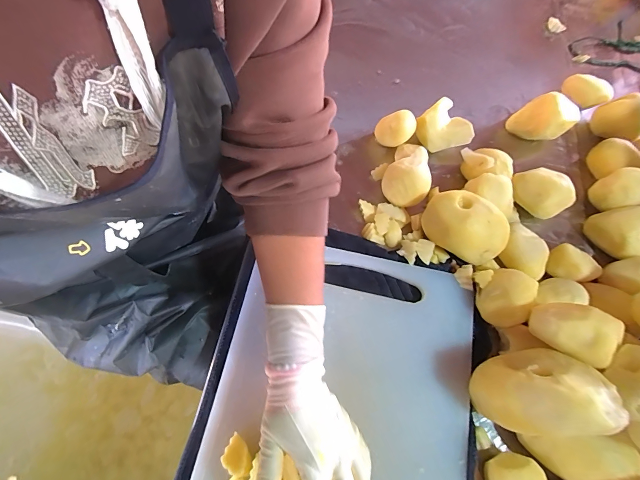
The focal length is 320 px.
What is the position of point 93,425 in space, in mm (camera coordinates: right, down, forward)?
(-496, 404, 666)

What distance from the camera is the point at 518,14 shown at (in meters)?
0.66

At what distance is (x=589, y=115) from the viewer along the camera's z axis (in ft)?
1.78

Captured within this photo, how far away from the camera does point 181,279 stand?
41.2cm

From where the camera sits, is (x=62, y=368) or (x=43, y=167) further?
(x=62, y=368)

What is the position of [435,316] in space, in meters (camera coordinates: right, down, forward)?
(0.137, 0.092, 0.394)

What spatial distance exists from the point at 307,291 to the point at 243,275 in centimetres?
13.1

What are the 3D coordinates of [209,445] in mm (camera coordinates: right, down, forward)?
(-116, 216, 325)

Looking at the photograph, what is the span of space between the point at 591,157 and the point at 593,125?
0.07 m

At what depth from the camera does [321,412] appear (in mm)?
291

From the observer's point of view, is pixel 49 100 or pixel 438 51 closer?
pixel 49 100

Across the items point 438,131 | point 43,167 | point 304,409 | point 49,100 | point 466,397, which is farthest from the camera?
point 438,131

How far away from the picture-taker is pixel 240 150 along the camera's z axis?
0.844 ft

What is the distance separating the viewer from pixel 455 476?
1.073 feet

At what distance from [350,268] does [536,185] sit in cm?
27.1

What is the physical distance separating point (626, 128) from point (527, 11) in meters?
0.32

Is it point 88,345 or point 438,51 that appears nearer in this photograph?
point 88,345

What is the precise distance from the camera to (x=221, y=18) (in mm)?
170

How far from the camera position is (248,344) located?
0.38 m

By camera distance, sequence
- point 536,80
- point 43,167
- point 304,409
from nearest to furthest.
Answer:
point 43,167, point 304,409, point 536,80

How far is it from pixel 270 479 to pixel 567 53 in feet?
2.60

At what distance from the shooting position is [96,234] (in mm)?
250

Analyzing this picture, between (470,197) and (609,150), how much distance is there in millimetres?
261
